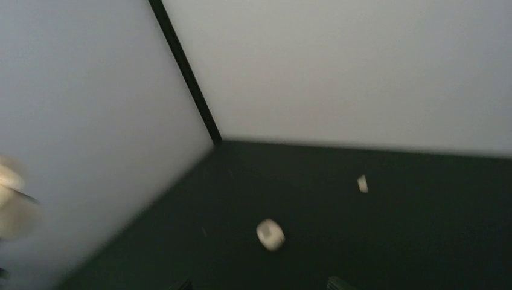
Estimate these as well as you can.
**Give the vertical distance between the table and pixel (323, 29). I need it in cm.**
32.3 centimeters

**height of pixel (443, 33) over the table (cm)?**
26.7 centimeters

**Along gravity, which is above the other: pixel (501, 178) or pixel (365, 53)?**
pixel (365, 53)

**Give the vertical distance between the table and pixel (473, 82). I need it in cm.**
15.9 centimeters

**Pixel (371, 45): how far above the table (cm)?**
26.7 centimeters

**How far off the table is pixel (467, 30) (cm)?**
26.4 centimeters

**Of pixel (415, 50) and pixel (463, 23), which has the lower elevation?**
pixel (415, 50)

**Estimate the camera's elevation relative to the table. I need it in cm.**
43.4 centimeters

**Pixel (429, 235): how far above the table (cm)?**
0.0 centimeters

